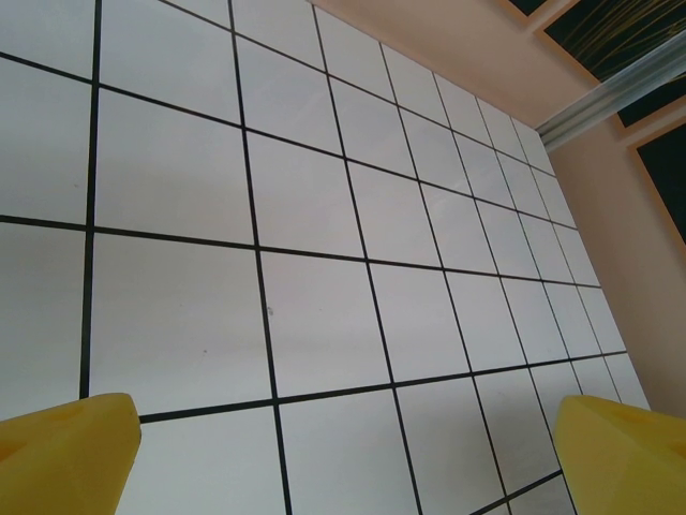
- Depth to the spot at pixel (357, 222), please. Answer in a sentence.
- The camera is separated from the spot at pixel (357, 222) by 36.0 centimeters.
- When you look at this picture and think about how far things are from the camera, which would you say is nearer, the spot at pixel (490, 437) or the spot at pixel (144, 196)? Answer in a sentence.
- Depth-wise, of the spot at pixel (490, 437) and the spot at pixel (144, 196), the nearer is the spot at pixel (144, 196).
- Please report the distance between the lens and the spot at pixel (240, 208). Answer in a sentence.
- The camera sees the spot at pixel (240, 208) at a depth of 29.1 centimeters.
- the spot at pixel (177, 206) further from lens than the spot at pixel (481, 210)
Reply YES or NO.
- NO
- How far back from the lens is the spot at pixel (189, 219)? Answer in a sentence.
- The spot at pixel (189, 219) appears at a camera distance of 26.4 centimeters.
